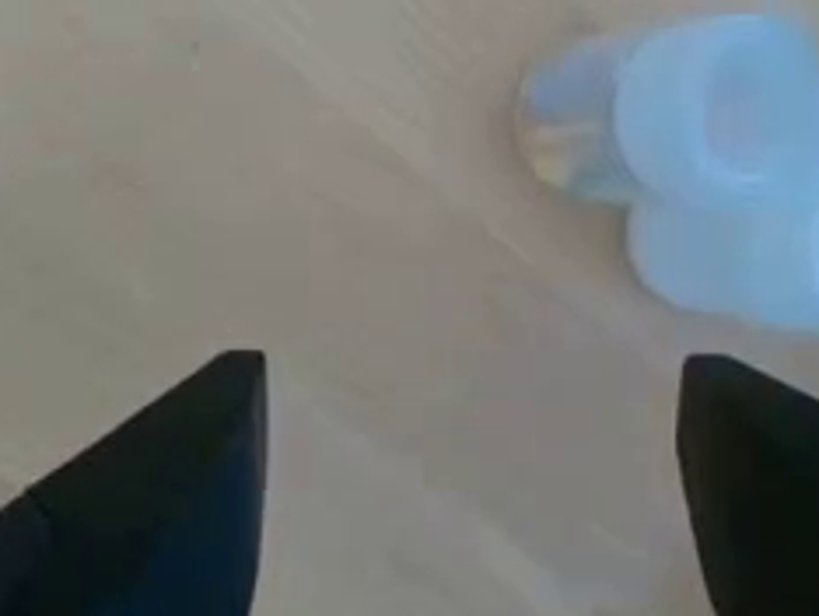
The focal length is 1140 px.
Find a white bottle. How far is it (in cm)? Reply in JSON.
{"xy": [673, 113], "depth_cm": 18.9}
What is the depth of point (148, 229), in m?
0.22
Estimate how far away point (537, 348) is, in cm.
24.0
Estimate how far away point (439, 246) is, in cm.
23.3
